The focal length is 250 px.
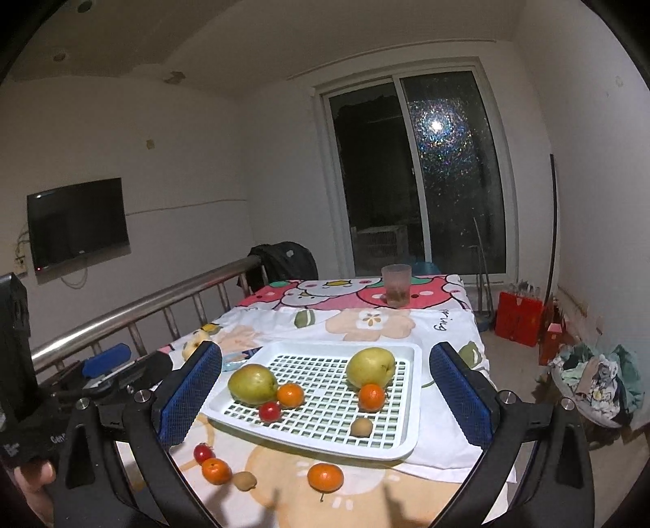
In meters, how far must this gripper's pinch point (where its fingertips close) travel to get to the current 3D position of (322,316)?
0.535

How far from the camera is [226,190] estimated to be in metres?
2.233

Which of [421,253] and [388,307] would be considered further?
[421,253]

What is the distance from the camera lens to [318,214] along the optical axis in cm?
224.8

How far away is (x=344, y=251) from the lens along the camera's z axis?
2350mm

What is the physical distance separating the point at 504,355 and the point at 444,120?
1.871 m

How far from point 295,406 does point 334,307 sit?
446mm

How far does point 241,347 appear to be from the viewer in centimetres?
56.3

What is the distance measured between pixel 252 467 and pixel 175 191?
6.773 feet

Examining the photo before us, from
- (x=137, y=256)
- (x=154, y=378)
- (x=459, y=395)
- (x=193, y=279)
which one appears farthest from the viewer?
(x=137, y=256)

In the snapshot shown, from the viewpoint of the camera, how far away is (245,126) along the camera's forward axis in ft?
7.577

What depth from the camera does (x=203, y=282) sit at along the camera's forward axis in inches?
32.94

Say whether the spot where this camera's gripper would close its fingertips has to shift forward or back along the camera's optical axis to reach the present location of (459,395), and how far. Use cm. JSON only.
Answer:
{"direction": "back", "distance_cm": 5.0}

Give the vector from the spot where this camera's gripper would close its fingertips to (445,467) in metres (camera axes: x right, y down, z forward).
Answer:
(0.138, 0.186, 0.062)

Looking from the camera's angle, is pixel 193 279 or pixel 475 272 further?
pixel 475 272

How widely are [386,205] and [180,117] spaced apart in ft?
6.743

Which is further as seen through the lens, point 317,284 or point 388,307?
point 317,284

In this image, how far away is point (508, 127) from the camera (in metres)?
1.301

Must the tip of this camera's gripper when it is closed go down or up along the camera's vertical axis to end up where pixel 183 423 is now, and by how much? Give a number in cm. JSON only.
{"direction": "down", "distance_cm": 2.0}

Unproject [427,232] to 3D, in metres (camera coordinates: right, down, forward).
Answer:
(0.892, -0.324, 1.986)

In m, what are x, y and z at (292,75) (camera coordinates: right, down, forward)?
(-0.301, -1.947, 1.914)

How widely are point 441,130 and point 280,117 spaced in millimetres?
1521

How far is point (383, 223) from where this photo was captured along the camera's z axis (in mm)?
2198

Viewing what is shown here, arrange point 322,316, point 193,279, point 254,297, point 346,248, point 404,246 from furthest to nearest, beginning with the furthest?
1. point 346,248
2. point 404,246
3. point 254,297
4. point 193,279
5. point 322,316

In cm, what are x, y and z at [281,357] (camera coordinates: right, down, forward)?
(-8.7, 18.3, 50.0)

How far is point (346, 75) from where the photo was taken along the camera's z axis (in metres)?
1.750

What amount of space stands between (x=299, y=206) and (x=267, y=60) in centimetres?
148.2
